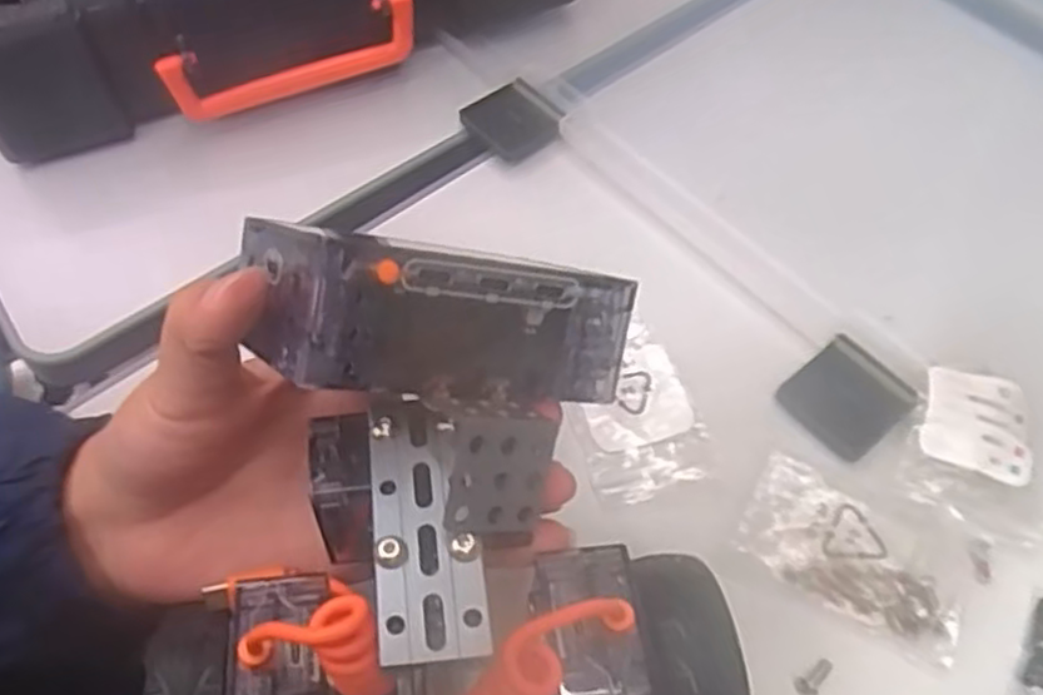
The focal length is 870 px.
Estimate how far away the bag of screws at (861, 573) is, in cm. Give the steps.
Edges: (750, 497), (960, 609)
Physical size ≈ 8.1 cm
Apparent size = √((960 - 750)² + (609 - 497)²) = 238 px
Depth = focal length · physical size / apparent size = 870 · 8.1 / 238 = 29.6 cm
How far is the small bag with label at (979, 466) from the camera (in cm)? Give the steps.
Edges: (972, 371), (973, 541)
Physical size ≈ 6.0 cm
Apparent size = √((973 - 972)² + (541 - 371)²) = 170 px
Depth = focal length · physical size / apparent size = 870 · 6.0 / 170 = 30.7 cm
